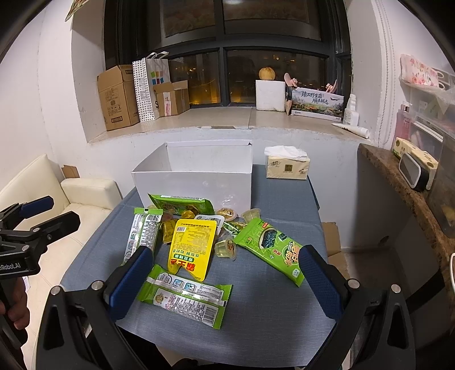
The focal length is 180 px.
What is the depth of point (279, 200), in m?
0.45
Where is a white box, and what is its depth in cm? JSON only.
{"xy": [228, 180], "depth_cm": 35.4}
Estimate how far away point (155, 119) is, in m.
0.89
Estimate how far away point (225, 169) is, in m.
0.56
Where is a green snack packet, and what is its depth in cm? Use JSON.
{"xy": [259, 238], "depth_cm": 31.4}
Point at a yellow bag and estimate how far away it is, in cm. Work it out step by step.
Position in the image: (192, 244)
Opposite edges: (171, 242), (211, 252)
Span in pixels = √((211 − 171)² + (252 − 242)²) = 41 px
Physical span ≈ 7.9 cm
Distance = focal length × physical span ÷ span in pixels = 180 × 7.9 ÷ 41 = 34.7 cm
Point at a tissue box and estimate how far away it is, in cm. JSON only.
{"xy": [278, 167], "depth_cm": 50.9}
